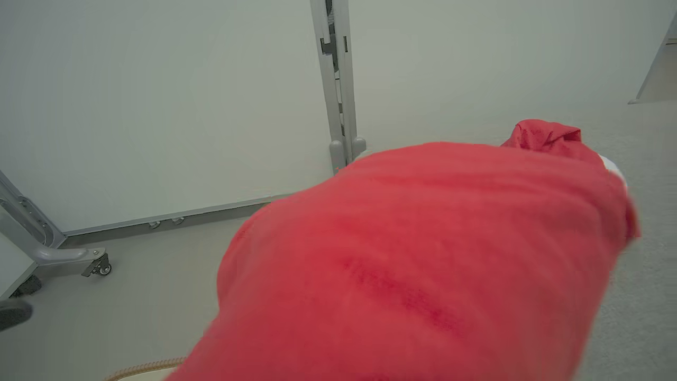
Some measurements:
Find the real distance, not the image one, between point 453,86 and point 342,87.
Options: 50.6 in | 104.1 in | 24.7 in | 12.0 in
12.0 in
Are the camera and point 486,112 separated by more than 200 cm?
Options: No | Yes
No
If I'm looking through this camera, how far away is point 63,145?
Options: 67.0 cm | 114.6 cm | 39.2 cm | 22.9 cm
67.0 cm
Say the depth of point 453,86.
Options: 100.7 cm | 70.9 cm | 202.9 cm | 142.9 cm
70.9 cm
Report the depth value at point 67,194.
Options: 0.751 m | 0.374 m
0.751 m
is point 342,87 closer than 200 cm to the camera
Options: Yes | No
Yes
